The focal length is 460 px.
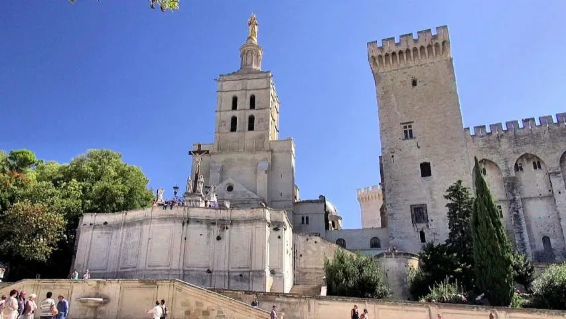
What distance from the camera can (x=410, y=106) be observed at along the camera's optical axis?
42.8 metres

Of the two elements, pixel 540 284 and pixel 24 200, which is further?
pixel 24 200

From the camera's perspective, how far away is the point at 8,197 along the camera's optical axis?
3009cm

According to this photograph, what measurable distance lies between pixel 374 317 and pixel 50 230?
20.4 m

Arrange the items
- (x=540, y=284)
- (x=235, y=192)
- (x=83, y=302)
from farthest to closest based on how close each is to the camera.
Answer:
1. (x=235, y=192)
2. (x=540, y=284)
3. (x=83, y=302)

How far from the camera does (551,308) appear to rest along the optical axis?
23016mm

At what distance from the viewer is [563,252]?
37.0m

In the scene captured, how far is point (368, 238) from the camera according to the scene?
1574 inches

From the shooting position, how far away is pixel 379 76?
45094 millimetres

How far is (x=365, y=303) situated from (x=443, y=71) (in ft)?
99.1

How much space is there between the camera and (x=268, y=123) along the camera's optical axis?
46469mm

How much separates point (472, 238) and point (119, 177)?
91.1 feet

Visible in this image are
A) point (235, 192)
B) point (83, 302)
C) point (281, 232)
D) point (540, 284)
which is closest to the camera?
point (83, 302)

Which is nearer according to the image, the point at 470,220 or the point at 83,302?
the point at 83,302

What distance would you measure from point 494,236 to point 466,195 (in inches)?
351

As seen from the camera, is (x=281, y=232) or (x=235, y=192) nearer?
(x=281, y=232)

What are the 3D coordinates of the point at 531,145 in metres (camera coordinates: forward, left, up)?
(40.44, -21.96, 1.20)

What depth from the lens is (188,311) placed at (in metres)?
17.5

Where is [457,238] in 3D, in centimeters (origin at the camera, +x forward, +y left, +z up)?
(3095, -1179, -536)

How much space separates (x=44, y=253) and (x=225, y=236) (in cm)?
1084

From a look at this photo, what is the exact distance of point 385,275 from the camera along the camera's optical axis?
3002 centimetres

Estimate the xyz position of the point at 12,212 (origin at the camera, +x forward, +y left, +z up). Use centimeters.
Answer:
(2728, 1608, -318)

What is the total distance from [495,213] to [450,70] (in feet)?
66.8
